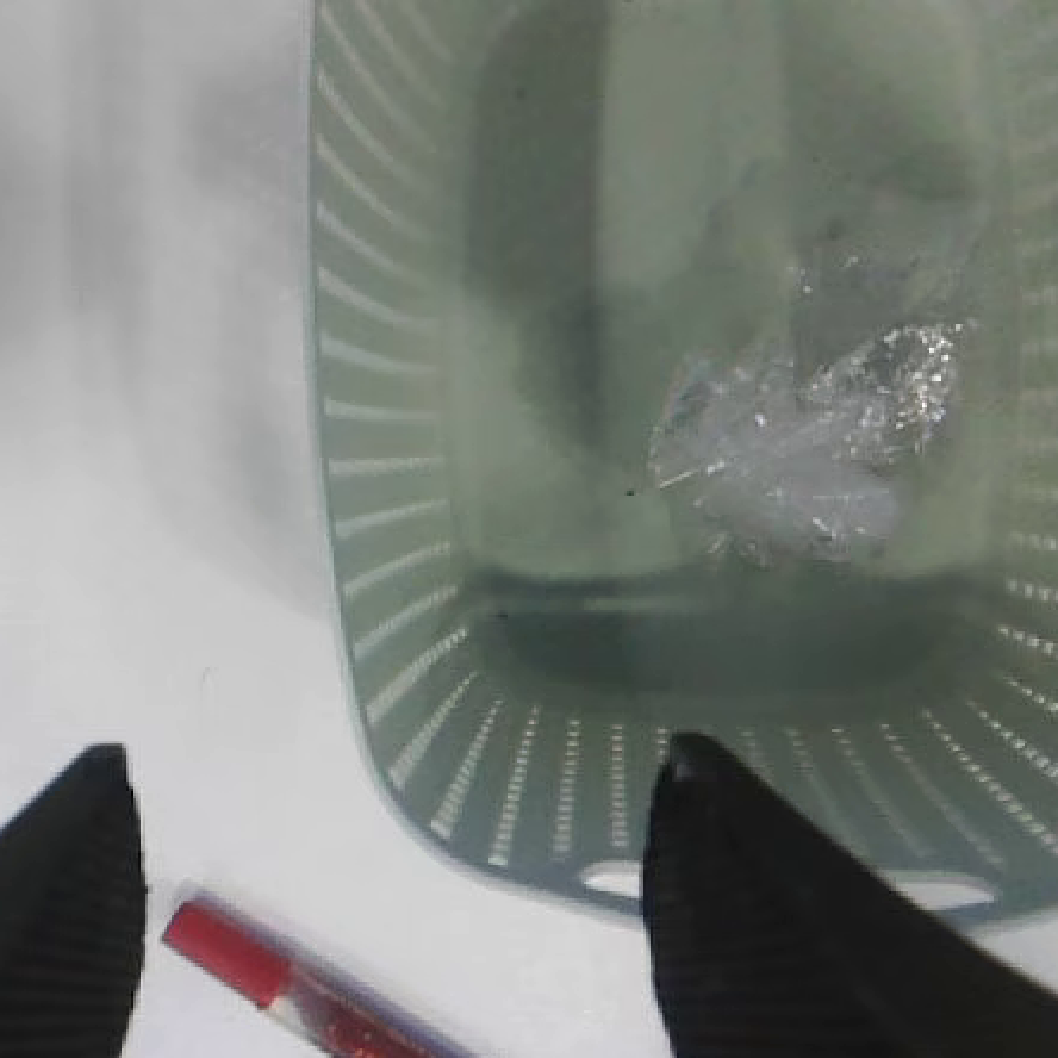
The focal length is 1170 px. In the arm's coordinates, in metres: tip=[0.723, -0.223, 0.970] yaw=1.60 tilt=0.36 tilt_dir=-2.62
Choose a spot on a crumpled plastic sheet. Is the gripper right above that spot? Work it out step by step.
Crumpled plastic sheet: pixel (811, 439)
Going straight down, the gripper lands at: (494, 553)
Error right in the image ≈ 0.073 m
Error up in the image ≈ 0.029 m
Image right, in the arm's axes = (cos(yaw), sin(yaw)) = (cos(1.60), sin(1.60)) = (-0.029, 1.000)
Image up, in the arm's axes = (-sin(yaw), cos(yaw)) = (-1.000, -0.029)
Move = error right × image right + error up × image up = 0.073 × (-0.029, 1.000) + 0.029 × (-1.000, -0.029) = (-0.031, 0.072) m
Target = tip + move = (0.723, -0.223) + (-0.031, 0.072) = (0.692, -0.151) m
Length of the move = √((-0.031)² + 0.072²) = 0.078 m
Lined up (within 0.02 m)? 0.078 ≥ 0.02, so no
